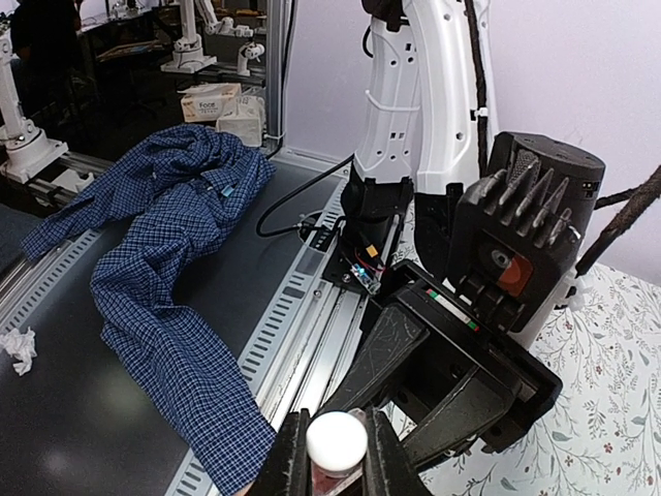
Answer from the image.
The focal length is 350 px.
Estimate the distance between the camera and pixel (94,275).
Options: 14.9 inches | 8.1 inches | 4.4 inches
14.9 inches
Estimate the distance between the camera and pixel (106,270).
Options: 32.5 inches | 15.0 inches | 70.4 inches | 7.0 inches
15.0 inches
Estimate the distance between the camera and pixel (409,145).
Options: 9.9 inches | 6.3 inches | 15.4 inches | 4.1 inches
15.4 inches
Estimate the distance between the camera and pixel (298,426).
Options: 1.3 inches | 2.0 inches | 3.2 inches
3.2 inches
Estimate the distance between the camera and pixel (554,278).
Options: 9.6 inches | 5.4 inches | 3.0 inches | 1.7 inches
3.0 inches
Estimate the distance between the camera and pixel (338,301).
Options: 18.7 inches | 10.2 inches | 5.6 inches
18.7 inches
Calculate the distance from pixel (300,265) to pixel (554,278).
Options: 35.6 inches | 71.5 inches | 17.7 inches
17.7 inches
